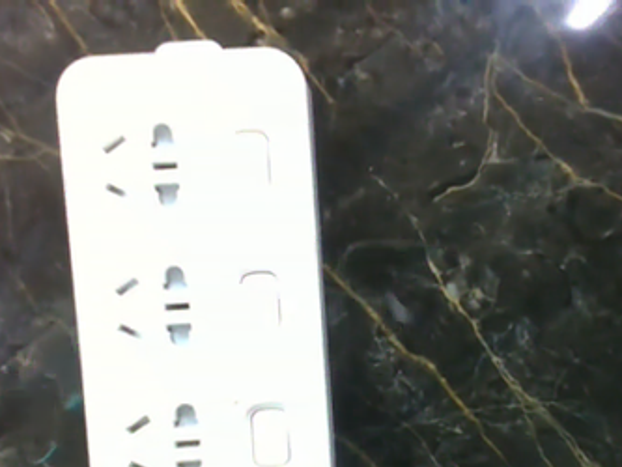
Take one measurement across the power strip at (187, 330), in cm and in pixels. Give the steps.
Physical size ≈ 7.1 cm
Opposite edges: (79, 340), (321, 319)
Size in pixels = √((321 − 79)² + (340 − 319)²) = 243 px
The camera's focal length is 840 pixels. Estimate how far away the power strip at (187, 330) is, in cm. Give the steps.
Depth = focal length × physical size / size in pixels = 840 × 7.1 / 243 = 24.5 cm
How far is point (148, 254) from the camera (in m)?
0.245
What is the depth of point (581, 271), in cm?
27.3
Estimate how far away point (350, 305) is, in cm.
27.3
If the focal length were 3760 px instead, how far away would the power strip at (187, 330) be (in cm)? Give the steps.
Depth = focal length × physical size / size in pixels = 3760 × 7.1 / 243 = 109.9 cm
